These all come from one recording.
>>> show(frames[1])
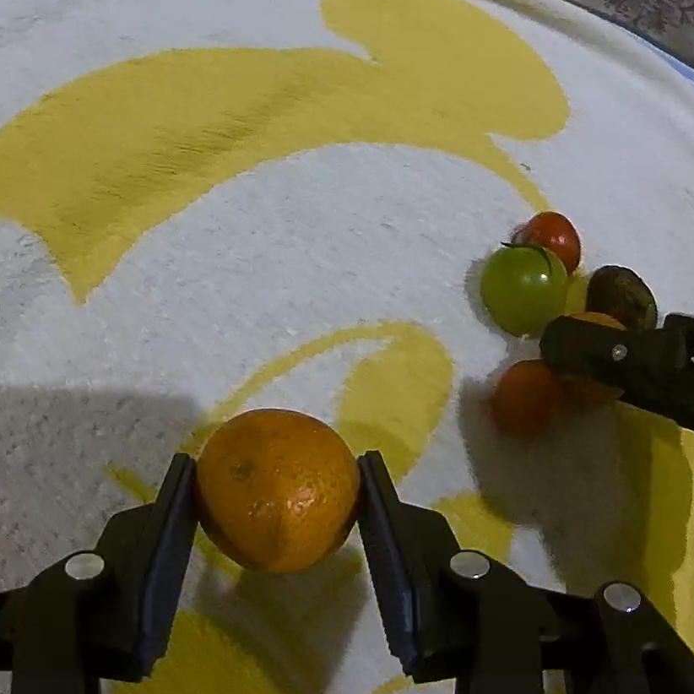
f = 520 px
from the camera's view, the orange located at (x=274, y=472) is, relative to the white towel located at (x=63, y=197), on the right.
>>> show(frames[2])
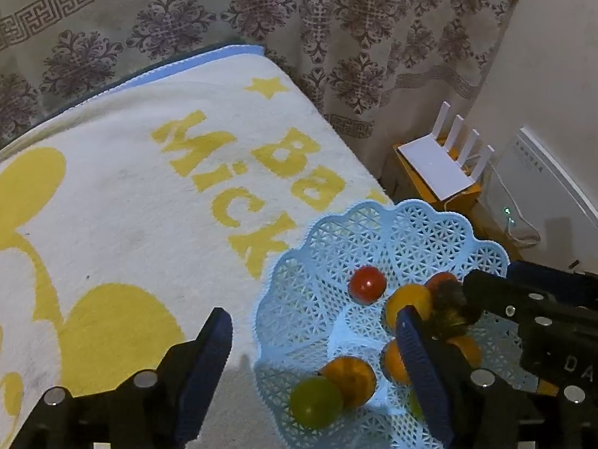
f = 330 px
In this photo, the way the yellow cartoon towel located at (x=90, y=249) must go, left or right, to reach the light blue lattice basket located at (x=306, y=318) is right.
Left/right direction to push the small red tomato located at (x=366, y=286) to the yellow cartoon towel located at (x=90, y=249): left.
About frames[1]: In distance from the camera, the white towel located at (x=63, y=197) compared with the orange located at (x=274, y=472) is farther.
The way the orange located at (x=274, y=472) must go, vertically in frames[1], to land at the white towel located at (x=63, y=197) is up.
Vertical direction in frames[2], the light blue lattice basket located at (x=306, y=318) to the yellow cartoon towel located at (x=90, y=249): up.
